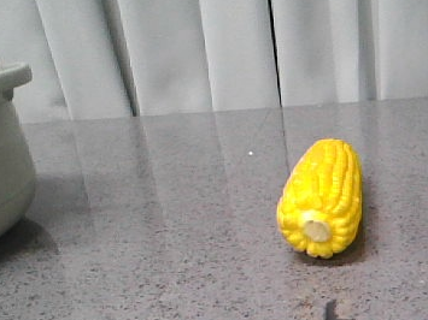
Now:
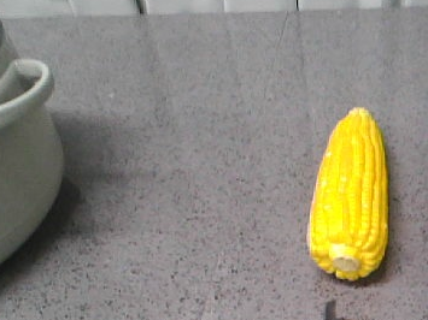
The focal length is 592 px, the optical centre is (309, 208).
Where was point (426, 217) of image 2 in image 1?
[403, 217]
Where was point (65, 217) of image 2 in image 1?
[30, 237]
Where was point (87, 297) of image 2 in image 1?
[38, 290]
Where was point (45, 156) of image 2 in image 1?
[15, 163]
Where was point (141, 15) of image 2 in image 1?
[134, 116]
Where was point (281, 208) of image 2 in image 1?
[254, 220]
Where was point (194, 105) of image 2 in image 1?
[175, 163]
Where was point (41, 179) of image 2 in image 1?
[7, 182]
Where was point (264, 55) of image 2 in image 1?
[247, 132]
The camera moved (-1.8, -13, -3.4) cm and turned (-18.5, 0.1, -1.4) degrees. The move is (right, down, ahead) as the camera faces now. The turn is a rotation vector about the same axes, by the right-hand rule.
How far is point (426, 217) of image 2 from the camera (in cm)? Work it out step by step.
Match in image 1: (403, 217)
Lens distortion: small
Corrected for the turn = (403, 217) rotated by (18.5, -0.1, 1.4) degrees = (409, 22)
Shift in y = 22 - 217 = -195 px
Pixels from centre = 22 - 208 = -186 px
Depth = (focal length * move down - pixels from centre * move ahead) / shift = (592 * (-13) - (-186) * (-3.4)) / (-195) = (-7696 - 632.4) / (-195) = -8328.4 / (-195) = 42.7 cm
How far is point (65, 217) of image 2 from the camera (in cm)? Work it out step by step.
Match in image 1: (30, 237)
Lens distortion: small
Corrected for the turn = (30, 237) rotated by (18.5, -0.1, 1.4) degrees = (19, 34)
Shift in y = 34 - 217 = -183 px
Pixels from centre = 34 - 208 = -174 px
Depth = (focal length * move down - pixels from centre * move ahead) / shift = (592 * (-13) - (-174) * (-3.4)) / (-183) = (-7696 - 591.6) / (-183) = -8287.6 / (-183) = 45.3 cm
